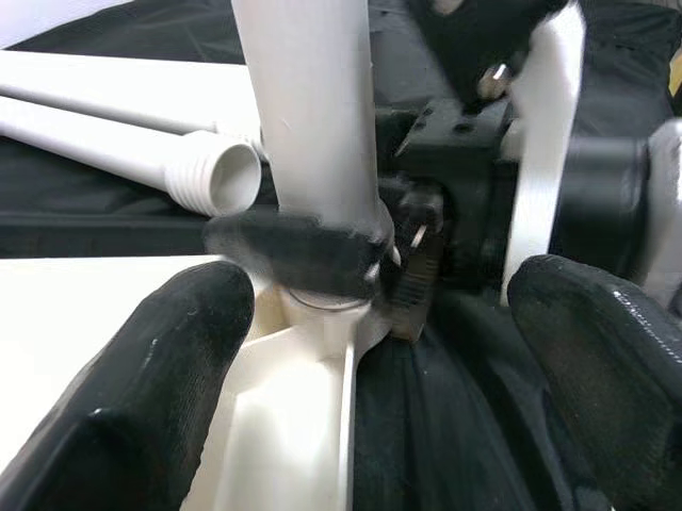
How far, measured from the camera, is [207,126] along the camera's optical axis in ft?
0.90

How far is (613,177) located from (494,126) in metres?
0.03

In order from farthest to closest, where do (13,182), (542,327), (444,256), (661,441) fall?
(13,182) > (444,256) > (542,327) > (661,441)

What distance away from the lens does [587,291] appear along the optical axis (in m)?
0.07

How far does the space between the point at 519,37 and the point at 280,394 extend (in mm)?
136

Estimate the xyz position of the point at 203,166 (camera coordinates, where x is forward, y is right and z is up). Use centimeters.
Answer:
(22.4, -7.4, 4.3)

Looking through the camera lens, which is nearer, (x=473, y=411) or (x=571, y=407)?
(x=571, y=407)

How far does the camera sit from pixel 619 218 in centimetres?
10.7

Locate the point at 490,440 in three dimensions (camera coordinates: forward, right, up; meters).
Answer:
(0.152, 0.051, -0.067)

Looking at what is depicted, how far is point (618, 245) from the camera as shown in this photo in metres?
0.11

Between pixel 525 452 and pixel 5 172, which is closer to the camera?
pixel 525 452

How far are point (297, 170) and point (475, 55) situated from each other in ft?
0.17

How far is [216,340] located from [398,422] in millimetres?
103

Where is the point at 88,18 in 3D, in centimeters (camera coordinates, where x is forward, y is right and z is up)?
(48.1, -28.5, 25.8)

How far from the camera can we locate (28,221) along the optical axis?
24.9 cm

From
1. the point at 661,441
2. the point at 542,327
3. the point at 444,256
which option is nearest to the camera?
the point at 661,441

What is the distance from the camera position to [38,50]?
0.43 meters

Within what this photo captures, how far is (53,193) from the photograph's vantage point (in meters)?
0.28

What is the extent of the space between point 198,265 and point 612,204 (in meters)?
0.10

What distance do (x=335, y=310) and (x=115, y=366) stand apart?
0.314 ft

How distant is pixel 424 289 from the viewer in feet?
0.46

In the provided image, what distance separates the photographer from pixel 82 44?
467 millimetres

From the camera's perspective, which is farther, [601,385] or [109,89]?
[109,89]
